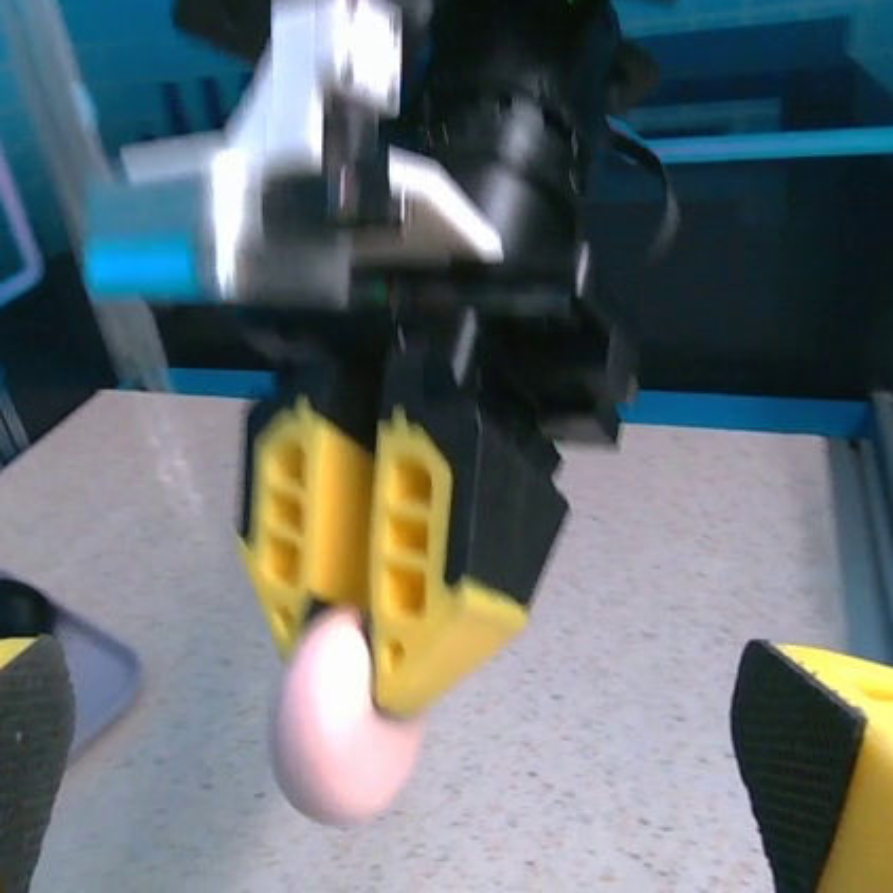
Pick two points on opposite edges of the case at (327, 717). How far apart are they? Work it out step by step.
Actual span ≈ 3.9 cm
Edge pixels: (292, 660), (384, 809)
Apparent span = √((384 - 292)² + (809 - 660)²) = 175 px
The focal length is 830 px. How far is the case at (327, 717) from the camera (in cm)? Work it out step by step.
Depth = focal length × actual span / apparent span = 830 × 3.9 / 175 = 18.5 cm
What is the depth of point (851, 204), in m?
0.607
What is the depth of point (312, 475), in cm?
19.6
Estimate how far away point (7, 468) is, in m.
0.779
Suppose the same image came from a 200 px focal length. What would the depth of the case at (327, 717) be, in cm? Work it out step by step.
Depth = focal length × actual span / apparent span = 200 × 3.9 / 175 = 4.5 cm
